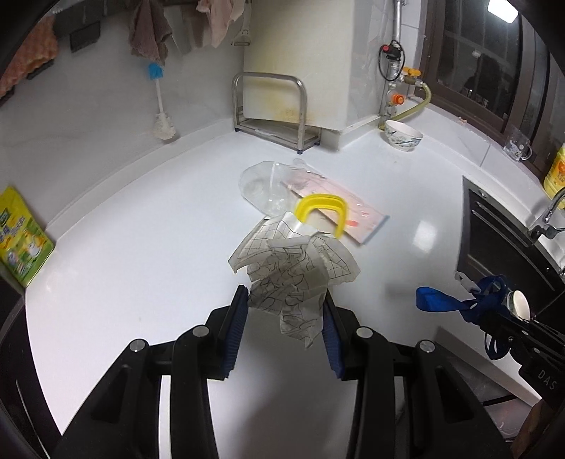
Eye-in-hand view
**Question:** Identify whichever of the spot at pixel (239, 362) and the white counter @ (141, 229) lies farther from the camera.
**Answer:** The white counter @ (141, 229), I'd say.

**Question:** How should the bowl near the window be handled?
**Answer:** Gently, with a secure grip on its rim.

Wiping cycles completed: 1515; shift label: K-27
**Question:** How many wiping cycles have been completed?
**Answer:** A total of 1515 wiping cycles have been completed.

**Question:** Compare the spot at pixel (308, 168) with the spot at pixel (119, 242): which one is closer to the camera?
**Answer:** Pretty sure it's the spot at pixel (119, 242).

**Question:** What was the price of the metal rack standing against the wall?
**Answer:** The photo cannot show its price.

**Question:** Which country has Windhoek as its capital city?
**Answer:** Windhoek is the capital city of Namibia.

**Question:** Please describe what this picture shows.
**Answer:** A black two-fingered gripper holds a crumpled, patterned piece of thin material above a white kitchen counter, with a dark sink and a second gripper on the right.

